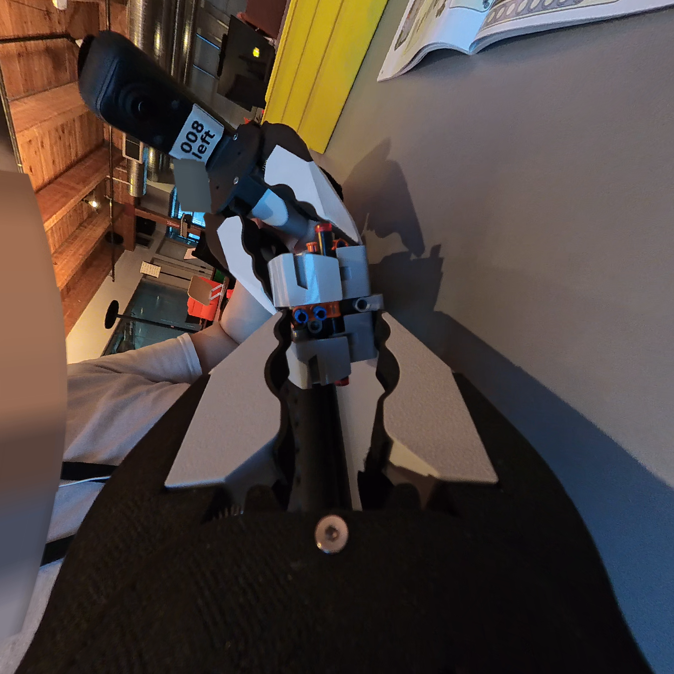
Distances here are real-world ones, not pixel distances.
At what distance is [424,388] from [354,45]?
0.490 metres

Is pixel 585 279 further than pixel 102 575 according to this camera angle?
Yes

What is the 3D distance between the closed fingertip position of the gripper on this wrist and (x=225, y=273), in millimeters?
2517

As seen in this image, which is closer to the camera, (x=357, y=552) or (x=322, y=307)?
(x=357, y=552)

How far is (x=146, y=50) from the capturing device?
448.7 cm

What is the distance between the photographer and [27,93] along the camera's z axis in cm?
347.1

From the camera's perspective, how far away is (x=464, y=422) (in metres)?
0.076

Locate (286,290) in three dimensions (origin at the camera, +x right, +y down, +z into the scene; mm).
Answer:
(-23, -22, 130)

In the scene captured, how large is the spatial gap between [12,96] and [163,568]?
18.654ft

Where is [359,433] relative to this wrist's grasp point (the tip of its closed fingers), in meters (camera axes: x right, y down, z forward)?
(0.017, 0.080, 0.044)

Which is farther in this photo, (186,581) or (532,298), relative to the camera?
(532,298)

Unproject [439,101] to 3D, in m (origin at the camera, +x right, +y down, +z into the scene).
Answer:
(0.073, -0.167, 0.201)

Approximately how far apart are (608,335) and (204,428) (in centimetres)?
12.3

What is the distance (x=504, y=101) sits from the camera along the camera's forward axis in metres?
0.149

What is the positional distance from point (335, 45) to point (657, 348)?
48.6 cm

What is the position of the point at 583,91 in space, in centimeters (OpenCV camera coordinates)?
(9.9, -9.8, 11.3)

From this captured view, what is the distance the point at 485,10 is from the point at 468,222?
139mm

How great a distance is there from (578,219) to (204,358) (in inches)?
18.25

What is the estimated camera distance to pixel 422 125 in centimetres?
21.4

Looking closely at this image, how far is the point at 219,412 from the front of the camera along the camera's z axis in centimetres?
7.9

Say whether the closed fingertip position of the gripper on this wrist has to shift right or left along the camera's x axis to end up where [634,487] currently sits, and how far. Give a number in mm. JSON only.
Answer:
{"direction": "right", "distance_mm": 82}

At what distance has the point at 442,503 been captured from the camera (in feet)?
0.207

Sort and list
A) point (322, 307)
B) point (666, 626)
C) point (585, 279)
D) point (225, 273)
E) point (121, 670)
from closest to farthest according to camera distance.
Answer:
point (121, 670) → point (666, 626) → point (585, 279) → point (322, 307) → point (225, 273)

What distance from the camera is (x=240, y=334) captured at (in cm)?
45.8

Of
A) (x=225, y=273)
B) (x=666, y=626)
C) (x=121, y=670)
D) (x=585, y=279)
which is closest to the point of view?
(x=121, y=670)

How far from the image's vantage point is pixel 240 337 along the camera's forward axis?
0.461 m

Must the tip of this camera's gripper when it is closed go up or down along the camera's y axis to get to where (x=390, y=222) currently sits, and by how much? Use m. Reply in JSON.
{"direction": "up", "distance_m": 0.077}
